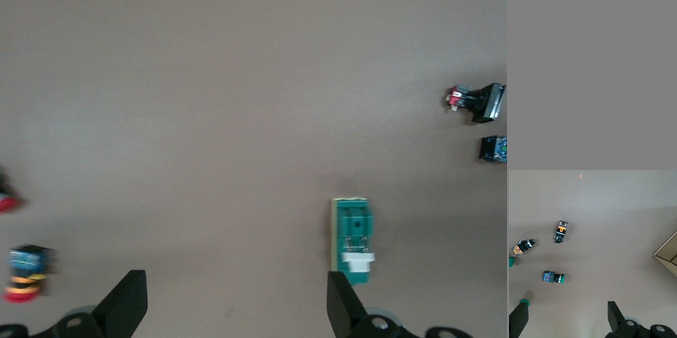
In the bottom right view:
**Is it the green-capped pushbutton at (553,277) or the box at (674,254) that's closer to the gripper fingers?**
The green-capped pushbutton.

